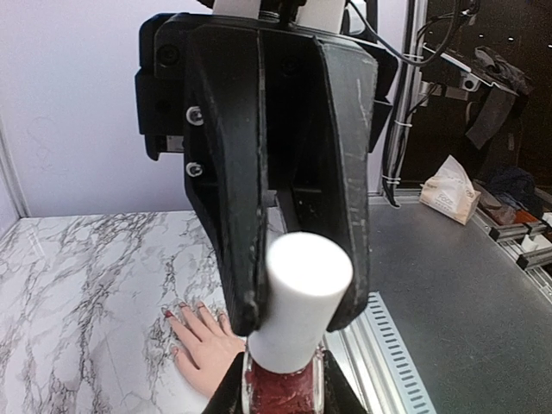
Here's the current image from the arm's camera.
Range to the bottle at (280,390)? 61 millimetres
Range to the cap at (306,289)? 46 millimetres
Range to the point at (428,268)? 492 millimetres
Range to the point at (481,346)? 340 millimetres
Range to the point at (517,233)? 571 millimetres
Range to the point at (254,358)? 64 millimetres
